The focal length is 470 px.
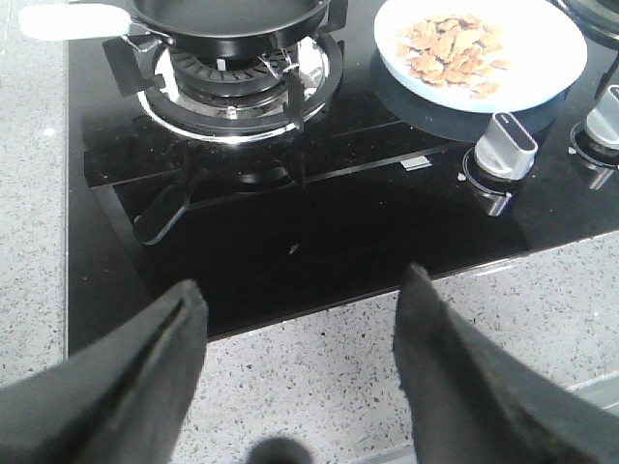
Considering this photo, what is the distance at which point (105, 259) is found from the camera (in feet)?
1.04

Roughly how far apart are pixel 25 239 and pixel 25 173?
6.3 centimetres

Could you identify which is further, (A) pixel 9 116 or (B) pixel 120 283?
(A) pixel 9 116

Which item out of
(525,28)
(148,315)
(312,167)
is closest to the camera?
(148,315)

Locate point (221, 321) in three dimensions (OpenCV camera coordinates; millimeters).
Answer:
(-54, 68, 291)

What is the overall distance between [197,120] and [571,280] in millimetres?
290

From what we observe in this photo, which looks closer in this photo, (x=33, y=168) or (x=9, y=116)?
(x=33, y=168)

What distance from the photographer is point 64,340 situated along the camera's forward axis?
0.945 feet

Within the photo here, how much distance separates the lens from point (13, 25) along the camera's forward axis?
0.48 meters

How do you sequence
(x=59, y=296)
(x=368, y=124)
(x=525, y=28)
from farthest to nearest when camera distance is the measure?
(x=525, y=28) > (x=368, y=124) > (x=59, y=296)

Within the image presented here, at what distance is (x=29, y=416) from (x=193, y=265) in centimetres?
25.7

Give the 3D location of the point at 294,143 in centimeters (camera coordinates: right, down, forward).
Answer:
(-1.3, -5.4, 38.1)

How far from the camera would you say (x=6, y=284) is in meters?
0.31

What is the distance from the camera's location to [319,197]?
348mm

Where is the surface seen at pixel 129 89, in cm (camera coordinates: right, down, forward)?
(-14.6, -9.8, 38.4)

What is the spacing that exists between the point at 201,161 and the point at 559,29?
13.43 inches

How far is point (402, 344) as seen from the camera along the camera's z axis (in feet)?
0.37

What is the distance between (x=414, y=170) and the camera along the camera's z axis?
36.3 cm

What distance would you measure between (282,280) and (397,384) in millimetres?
93

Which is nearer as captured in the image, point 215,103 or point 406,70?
point 215,103

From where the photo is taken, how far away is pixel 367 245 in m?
0.32

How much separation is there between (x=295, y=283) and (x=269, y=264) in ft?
0.07

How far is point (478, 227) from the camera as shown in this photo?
332 mm
